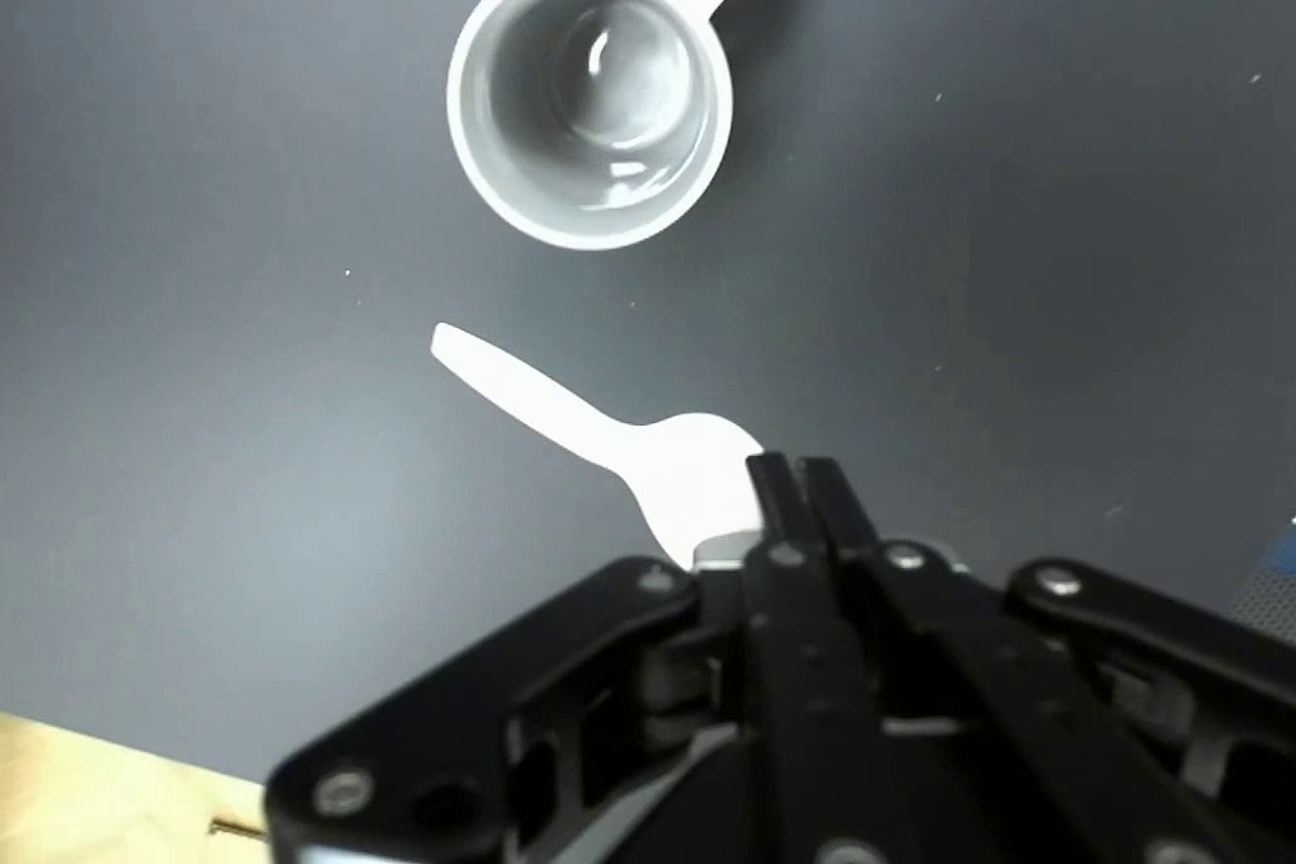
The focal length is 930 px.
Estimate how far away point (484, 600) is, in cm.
51.7
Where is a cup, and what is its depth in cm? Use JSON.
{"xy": [587, 65], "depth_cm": 38.8}
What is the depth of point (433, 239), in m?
0.432
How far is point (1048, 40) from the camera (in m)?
0.380
